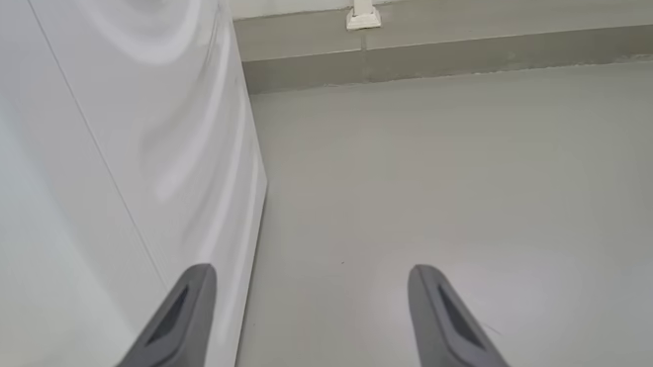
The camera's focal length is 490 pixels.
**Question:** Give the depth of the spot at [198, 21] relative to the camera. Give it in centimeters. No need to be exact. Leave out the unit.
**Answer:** 51

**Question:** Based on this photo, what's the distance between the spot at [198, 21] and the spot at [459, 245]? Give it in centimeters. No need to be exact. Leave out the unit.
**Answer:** 44

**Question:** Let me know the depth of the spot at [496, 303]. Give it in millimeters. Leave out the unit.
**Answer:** 595

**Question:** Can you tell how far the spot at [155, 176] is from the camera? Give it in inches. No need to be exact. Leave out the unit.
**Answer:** 15

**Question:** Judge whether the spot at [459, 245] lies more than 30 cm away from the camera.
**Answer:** yes

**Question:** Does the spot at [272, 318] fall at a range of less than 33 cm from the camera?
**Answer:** no

